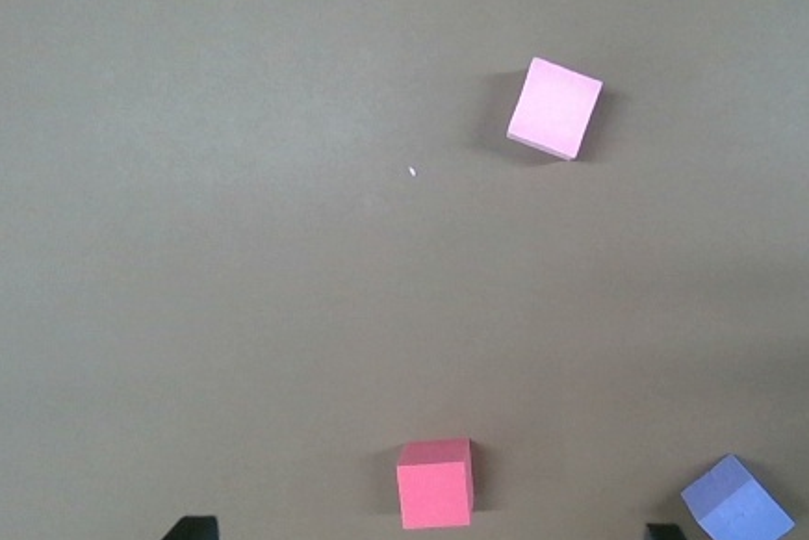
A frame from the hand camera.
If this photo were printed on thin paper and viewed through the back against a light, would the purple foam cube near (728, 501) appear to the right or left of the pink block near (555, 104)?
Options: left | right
left

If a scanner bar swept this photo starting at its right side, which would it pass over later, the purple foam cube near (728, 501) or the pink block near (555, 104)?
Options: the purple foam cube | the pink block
the pink block

